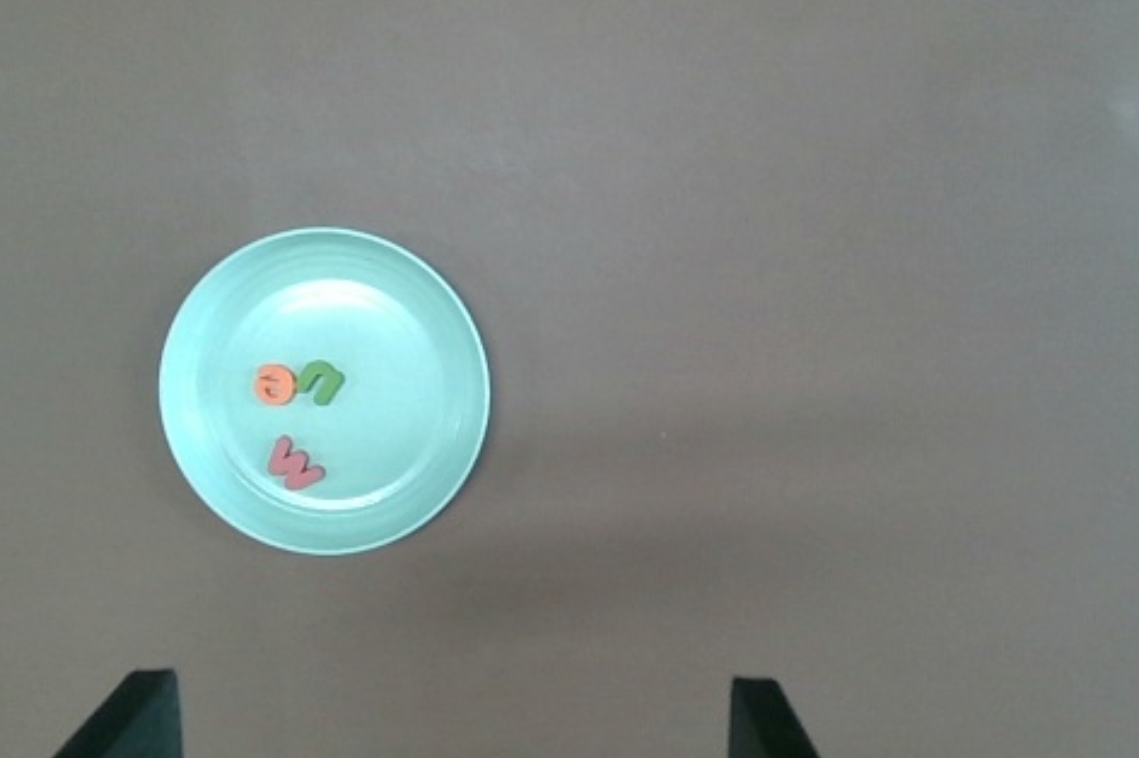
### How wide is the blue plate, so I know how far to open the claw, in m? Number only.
0.198

